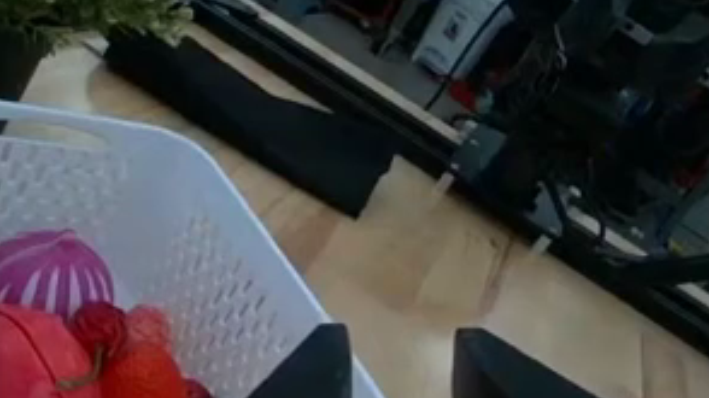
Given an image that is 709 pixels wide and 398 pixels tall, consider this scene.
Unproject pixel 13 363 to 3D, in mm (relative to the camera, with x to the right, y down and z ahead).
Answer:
(-115, 55, 256)

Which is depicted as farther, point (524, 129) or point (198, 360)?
point (524, 129)

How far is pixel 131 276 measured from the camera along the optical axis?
379 millimetres

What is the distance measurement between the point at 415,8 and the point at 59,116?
3.833 meters

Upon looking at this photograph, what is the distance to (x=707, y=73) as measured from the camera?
0.532 m

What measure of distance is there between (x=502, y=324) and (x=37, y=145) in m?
0.365

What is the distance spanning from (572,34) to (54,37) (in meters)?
0.343

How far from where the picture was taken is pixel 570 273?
72.9cm

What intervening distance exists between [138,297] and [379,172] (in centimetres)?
31.6

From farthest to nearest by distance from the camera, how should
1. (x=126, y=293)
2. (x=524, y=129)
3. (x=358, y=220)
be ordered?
(x=524, y=129) > (x=358, y=220) > (x=126, y=293)

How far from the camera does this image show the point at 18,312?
270mm

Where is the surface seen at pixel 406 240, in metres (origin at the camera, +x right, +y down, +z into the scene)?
(0.040, 0.032, 0.609)

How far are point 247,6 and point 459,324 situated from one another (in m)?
0.480

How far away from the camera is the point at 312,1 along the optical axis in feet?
11.034

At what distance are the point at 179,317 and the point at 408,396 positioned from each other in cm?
14.9

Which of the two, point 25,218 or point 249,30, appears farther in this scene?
point 249,30

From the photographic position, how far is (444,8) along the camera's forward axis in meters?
3.999

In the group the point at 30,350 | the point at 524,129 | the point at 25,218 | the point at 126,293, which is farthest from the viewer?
the point at 524,129

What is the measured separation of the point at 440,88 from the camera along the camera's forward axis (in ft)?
12.126

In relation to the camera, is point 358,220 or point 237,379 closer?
point 237,379

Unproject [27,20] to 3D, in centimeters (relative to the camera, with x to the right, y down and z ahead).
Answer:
(-15.1, -8.2, 35.9)

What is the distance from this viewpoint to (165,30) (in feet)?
1.317

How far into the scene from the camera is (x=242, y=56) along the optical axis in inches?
30.34
